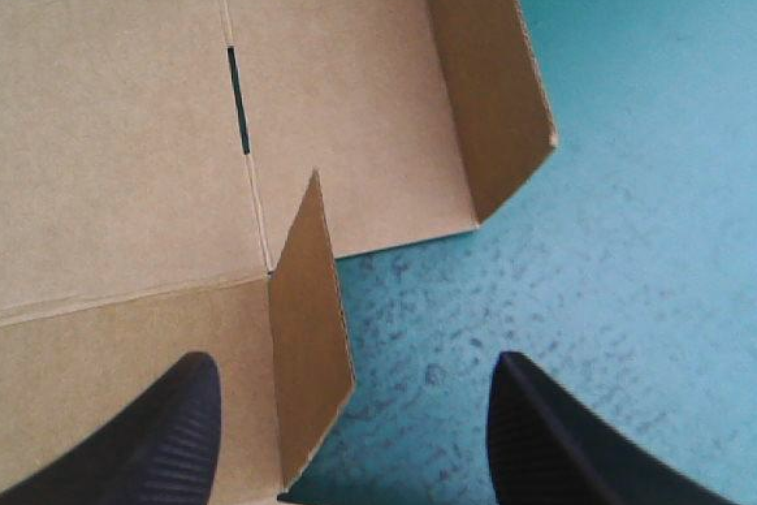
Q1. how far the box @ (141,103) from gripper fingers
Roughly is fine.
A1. Approximately 25 cm

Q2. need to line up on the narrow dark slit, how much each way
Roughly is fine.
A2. Left 6 cm and up 4 cm

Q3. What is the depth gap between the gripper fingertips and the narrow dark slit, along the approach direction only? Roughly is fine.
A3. Approximately 24 cm

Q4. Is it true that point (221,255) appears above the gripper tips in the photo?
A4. Yes

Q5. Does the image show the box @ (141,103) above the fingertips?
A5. Yes

